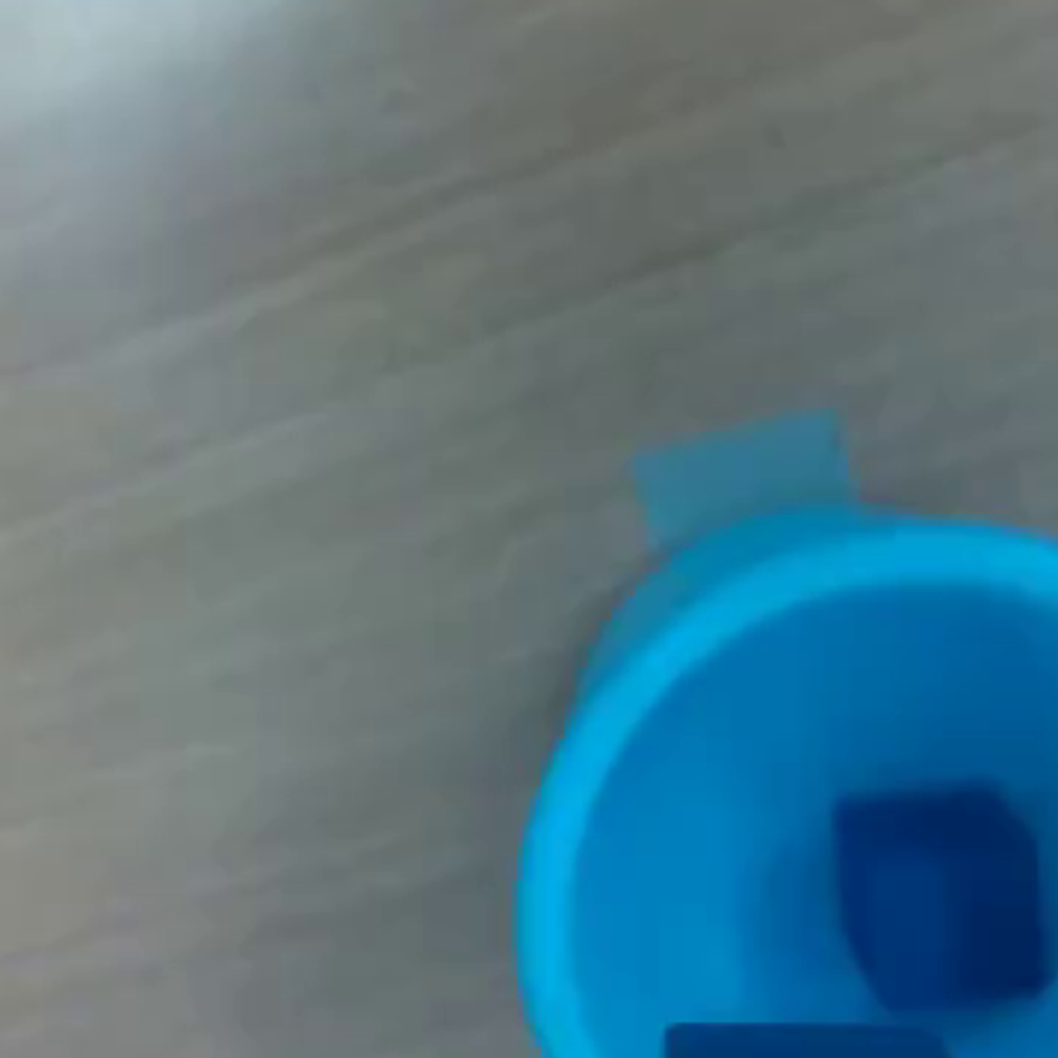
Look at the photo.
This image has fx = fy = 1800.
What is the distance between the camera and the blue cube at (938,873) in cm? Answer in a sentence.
The distance from the camera to the blue cube at (938,873) comes out to 27.4 centimetres.
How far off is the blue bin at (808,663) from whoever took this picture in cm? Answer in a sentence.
Along the camera's viewing axis, the blue bin at (808,663) is 29.3 centimetres out.
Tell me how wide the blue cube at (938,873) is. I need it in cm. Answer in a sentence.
A grasp on the blue cube at (938,873) requires a jaw opening of about 2.9 centimetres.
